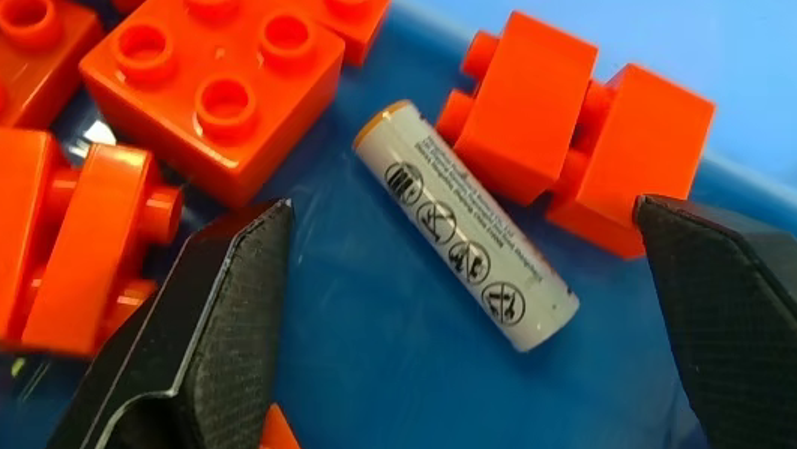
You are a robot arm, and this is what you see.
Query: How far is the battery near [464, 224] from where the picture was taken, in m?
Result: Approximately 0.101 m.
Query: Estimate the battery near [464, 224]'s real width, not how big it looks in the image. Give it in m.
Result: Around 0.013 m across.
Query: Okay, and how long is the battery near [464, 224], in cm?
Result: Somewhere around 4.8 cm.
